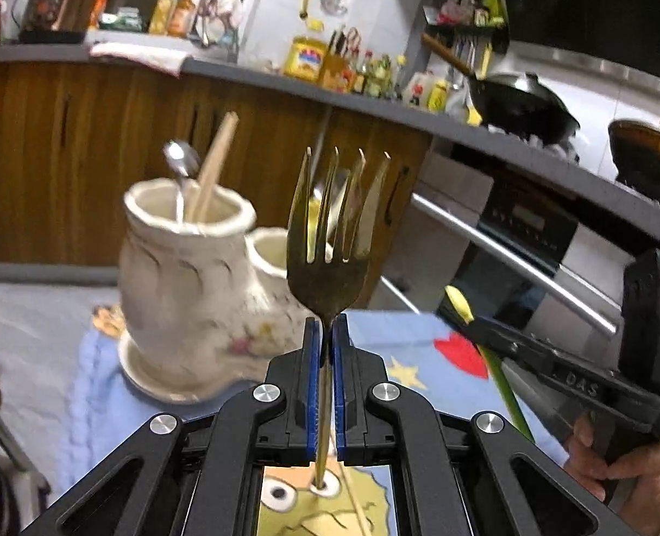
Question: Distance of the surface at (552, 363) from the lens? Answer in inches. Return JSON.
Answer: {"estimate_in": 6.1}

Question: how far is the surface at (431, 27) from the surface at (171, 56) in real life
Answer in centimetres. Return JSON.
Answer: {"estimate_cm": 113.5}

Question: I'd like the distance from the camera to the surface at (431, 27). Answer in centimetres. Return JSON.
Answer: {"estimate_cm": 117.3}

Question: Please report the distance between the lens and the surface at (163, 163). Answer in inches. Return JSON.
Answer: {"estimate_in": 34.9}

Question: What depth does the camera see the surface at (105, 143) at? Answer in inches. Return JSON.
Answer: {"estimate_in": 29.9}

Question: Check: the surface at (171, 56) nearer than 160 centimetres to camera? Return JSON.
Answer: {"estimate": true}

